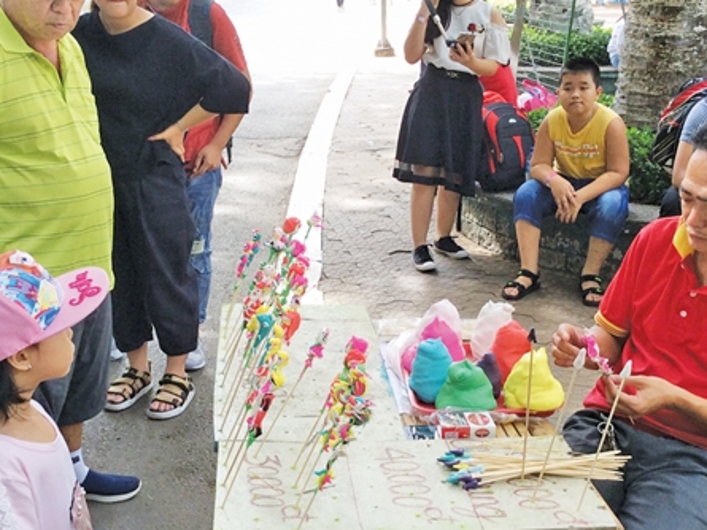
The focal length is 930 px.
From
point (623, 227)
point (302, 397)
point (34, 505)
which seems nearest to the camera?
point (34, 505)

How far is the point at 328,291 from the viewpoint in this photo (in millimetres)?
5306

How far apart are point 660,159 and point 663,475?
284 cm

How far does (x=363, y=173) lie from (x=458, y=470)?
20.1 feet

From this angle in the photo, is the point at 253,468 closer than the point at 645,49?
Yes

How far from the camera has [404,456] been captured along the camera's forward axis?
6.99 ft

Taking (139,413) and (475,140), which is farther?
(475,140)

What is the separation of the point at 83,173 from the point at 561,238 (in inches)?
133

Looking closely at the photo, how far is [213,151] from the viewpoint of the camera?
3.84 m

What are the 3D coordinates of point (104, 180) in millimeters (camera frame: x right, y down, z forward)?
(-764, -260, 2828)

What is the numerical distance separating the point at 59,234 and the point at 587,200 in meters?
3.12

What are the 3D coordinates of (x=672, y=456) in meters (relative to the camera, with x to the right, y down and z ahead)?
(0.80, 0.48, 2.37)

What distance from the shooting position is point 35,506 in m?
1.90

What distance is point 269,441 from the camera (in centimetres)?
220

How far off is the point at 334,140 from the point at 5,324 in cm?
770

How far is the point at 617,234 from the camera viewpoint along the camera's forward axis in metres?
5.07

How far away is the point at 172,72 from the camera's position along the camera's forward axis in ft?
11.1

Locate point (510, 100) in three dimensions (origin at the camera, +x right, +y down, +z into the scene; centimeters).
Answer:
(96, -101, 581)

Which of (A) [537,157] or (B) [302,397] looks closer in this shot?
(B) [302,397]

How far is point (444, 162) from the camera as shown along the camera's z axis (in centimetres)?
544

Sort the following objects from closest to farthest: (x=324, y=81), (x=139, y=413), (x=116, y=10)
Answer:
(x=116, y=10)
(x=139, y=413)
(x=324, y=81)

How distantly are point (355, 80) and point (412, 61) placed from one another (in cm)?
826

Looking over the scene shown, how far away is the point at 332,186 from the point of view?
764 cm
